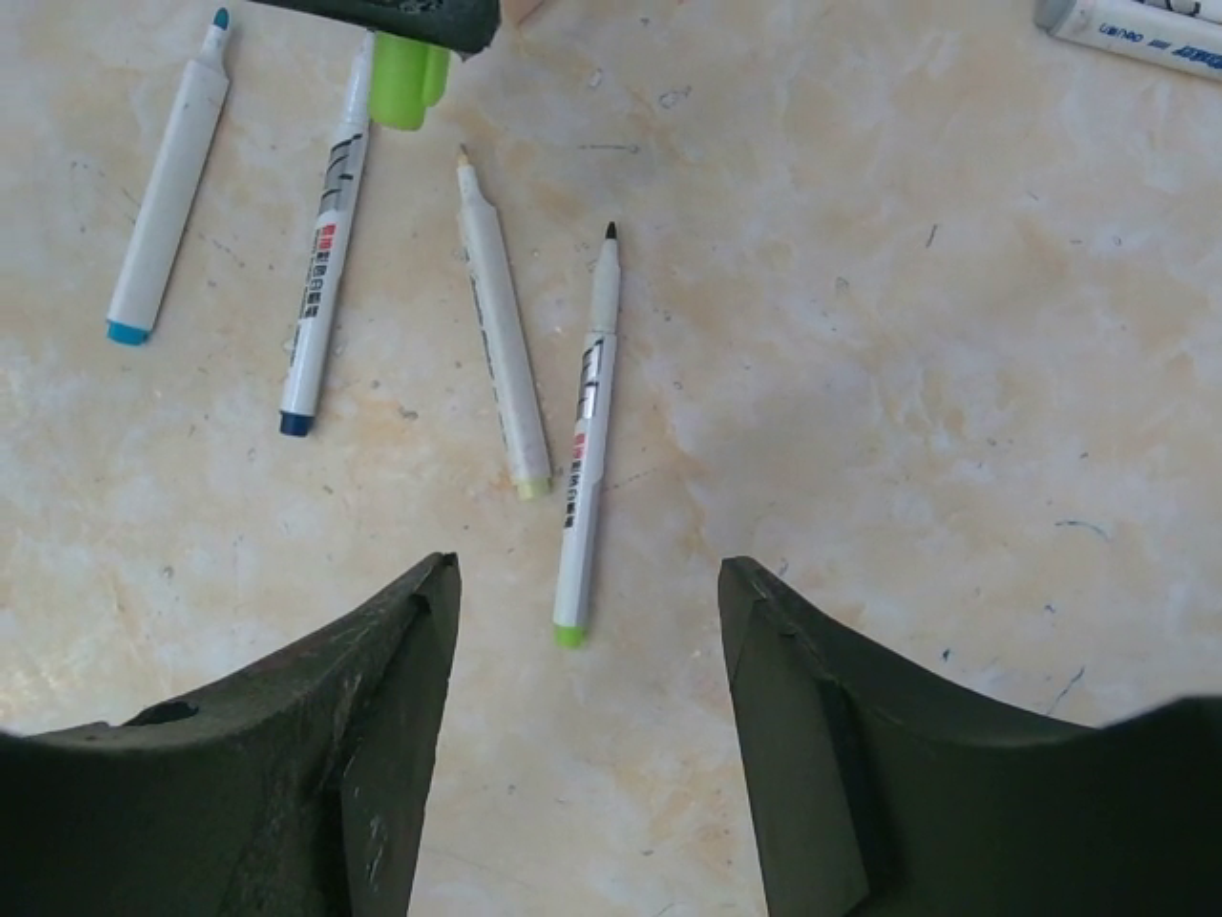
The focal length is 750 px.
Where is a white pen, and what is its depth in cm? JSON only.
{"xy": [600, 342], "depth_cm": 23.3}
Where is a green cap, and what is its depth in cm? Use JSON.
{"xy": [409, 67], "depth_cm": 13.7}
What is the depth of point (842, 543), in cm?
24.0
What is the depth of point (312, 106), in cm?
24.1
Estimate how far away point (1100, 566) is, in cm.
23.5
